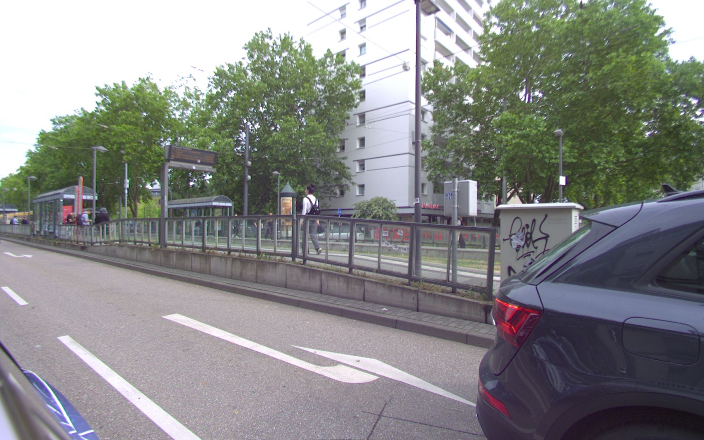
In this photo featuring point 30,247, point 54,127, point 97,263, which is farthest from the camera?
point 54,127

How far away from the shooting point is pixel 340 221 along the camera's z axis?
641 cm

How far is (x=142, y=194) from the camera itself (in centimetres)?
6646

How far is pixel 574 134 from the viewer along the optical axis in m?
25.3

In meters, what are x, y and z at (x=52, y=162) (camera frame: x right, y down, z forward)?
(-46.00, -8.61, 57.18)

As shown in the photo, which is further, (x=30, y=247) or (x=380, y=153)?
(x=380, y=153)

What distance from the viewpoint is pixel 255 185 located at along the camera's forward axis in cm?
4544

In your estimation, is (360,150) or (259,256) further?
(360,150)

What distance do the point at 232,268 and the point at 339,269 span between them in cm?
322

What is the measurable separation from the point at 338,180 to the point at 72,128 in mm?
39672

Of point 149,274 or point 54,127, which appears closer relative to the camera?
point 149,274

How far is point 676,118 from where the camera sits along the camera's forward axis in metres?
25.4

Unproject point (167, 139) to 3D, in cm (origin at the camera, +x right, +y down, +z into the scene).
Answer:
(-2397, -1026, 4883)

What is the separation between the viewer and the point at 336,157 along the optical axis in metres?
42.1

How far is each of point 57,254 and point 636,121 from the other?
1401 inches

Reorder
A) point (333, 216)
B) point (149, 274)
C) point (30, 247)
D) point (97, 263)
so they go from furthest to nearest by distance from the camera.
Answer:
point (30, 247)
point (97, 263)
point (149, 274)
point (333, 216)

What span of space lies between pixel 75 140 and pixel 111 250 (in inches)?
1697

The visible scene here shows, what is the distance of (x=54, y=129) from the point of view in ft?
164

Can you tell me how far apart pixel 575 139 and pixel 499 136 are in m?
5.32

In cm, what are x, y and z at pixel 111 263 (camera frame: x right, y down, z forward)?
(-817, 149, 1271)

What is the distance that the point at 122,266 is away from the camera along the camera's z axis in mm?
12004

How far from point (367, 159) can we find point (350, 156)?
282 centimetres

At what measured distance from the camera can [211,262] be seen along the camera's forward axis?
9.18 meters
